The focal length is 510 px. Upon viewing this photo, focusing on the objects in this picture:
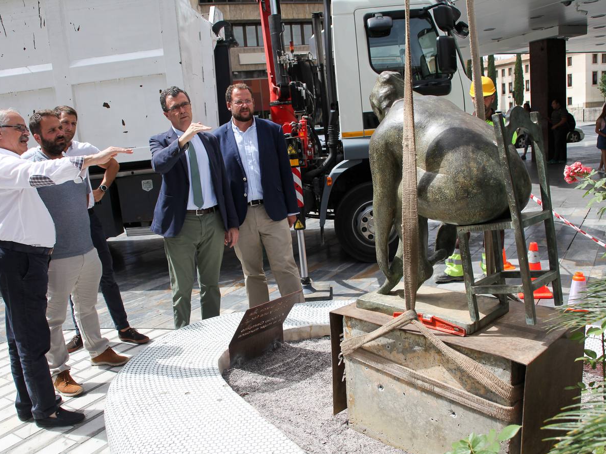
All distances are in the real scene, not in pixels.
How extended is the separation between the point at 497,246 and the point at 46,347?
236 cm

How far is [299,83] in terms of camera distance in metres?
6.26

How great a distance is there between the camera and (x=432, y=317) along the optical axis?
6.44 feet

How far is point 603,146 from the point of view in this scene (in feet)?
36.1

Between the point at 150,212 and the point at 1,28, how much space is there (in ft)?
8.23

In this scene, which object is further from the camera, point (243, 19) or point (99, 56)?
point (243, 19)

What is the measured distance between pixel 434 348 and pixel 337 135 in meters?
4.33

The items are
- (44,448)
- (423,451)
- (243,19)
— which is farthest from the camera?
(243,19)

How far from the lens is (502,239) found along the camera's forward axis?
8.38ft

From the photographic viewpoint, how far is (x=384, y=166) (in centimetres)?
211

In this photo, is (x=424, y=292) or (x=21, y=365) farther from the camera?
(x=21, y=365)

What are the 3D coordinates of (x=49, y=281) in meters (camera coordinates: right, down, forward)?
(-1.58, 0.34, 3.16)

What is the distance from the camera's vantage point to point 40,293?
2.72 m

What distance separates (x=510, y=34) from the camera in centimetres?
1389

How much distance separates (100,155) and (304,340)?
5.37 feet

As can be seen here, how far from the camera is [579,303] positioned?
1288 millimetres

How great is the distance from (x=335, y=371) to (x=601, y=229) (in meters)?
5.31

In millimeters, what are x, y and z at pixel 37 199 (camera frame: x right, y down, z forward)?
(-1431, -148, 2733)

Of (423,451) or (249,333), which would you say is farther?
(249,333)

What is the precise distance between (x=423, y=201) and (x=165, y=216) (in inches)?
78.7

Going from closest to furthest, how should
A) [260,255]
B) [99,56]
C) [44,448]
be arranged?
[44,448], [260,255], [99,56]

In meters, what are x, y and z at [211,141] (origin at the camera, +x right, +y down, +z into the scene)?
(-0.64, -0.60, 3.59)

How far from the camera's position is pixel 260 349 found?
298 cm
